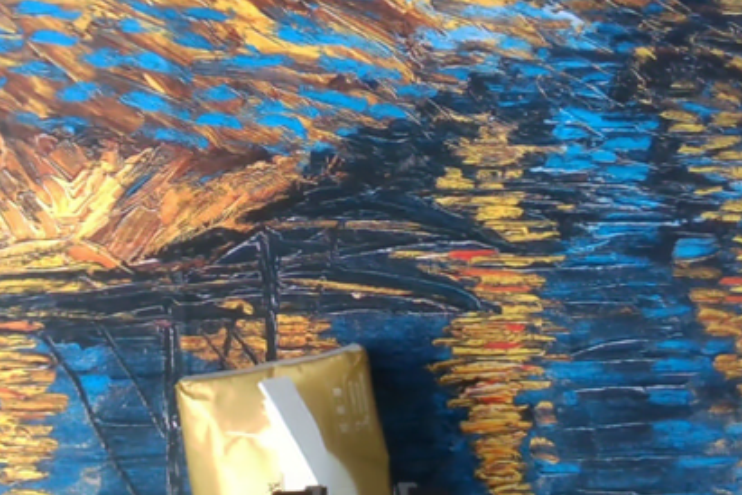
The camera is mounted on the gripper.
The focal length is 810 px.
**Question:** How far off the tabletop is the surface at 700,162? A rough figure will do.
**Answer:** Around 0 centimeters.

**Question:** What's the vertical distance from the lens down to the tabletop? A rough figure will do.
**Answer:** Around 43 centimeters.

